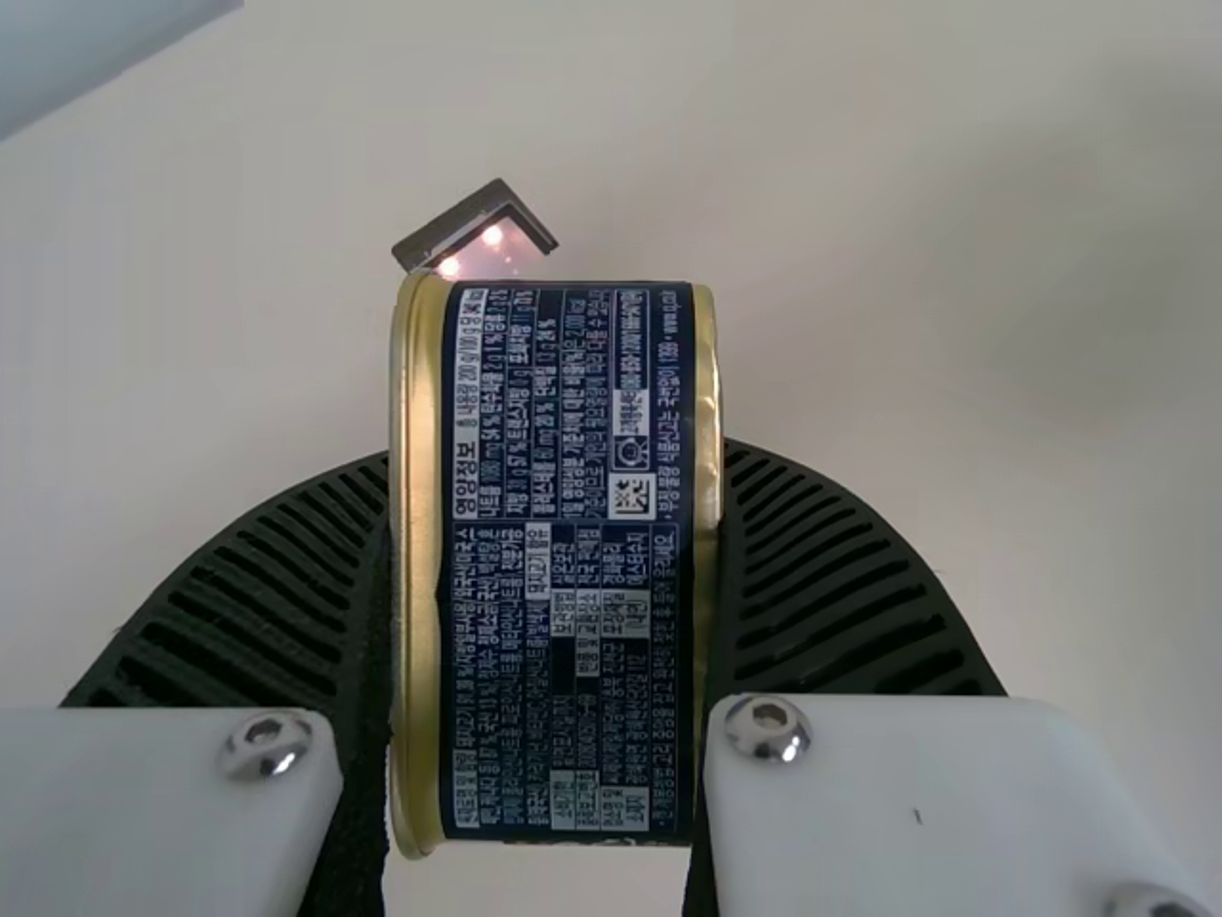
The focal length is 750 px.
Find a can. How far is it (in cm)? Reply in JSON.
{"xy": [558, 405], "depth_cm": 10.7}
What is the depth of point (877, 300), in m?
0.316
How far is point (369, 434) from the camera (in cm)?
31.1
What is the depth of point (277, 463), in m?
0.309
